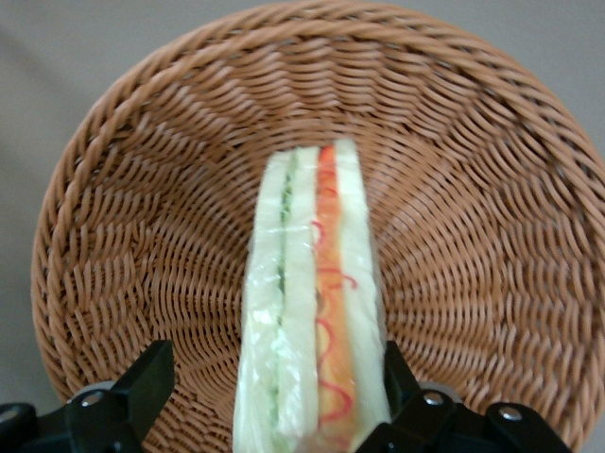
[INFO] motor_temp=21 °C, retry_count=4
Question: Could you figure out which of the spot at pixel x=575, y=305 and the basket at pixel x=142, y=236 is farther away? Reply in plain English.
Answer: Given the spot at pixel x=575, y=305 and the basket at pixel x=142, y=236, the farther one from the lens is the basket at pixel x=142, y=236.

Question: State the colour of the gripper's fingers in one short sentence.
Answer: The gripper's fingers are black.

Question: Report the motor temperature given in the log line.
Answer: 21 °C

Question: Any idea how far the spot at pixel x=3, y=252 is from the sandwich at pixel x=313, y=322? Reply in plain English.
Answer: The estimated distance from the sandwich at pixel x=313, y=322 to the spot at pixel x=3, y=252 is 23.3 cm.

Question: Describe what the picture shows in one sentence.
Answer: A wrapped sandwich with white bread and an orange filling lies in a round brown wicker basket, with two black gripper fingers reaching in from the bottom.

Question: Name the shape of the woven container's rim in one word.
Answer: Round

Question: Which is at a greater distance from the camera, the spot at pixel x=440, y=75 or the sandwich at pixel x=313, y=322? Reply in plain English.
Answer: Of the spot at pixel x=440, y=75 and the sandwich at pixel x=313, y=322, the one sitting further away is the spot at pixel x=440, y=75.

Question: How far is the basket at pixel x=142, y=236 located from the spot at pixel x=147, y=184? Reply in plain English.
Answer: The Euclidean distance from the basket at pixel x=142, y=236 to the spot at pixel x=147, y=184 measures 3.3 cm.

